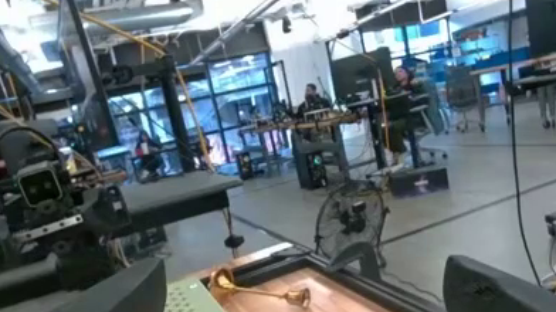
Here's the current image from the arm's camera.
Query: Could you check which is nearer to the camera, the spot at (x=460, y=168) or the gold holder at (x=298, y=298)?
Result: The gold holder at (x=298, y=298) sits closer.
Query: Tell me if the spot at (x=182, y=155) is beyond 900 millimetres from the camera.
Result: Yes
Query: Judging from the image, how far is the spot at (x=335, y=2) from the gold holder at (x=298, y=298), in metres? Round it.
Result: ~5.34 metres
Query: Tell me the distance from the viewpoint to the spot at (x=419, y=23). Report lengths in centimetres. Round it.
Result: Looks like 562 centimetres.
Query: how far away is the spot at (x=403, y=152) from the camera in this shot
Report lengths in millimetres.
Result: Looks like 5113 millimetres.
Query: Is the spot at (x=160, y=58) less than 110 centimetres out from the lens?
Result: No
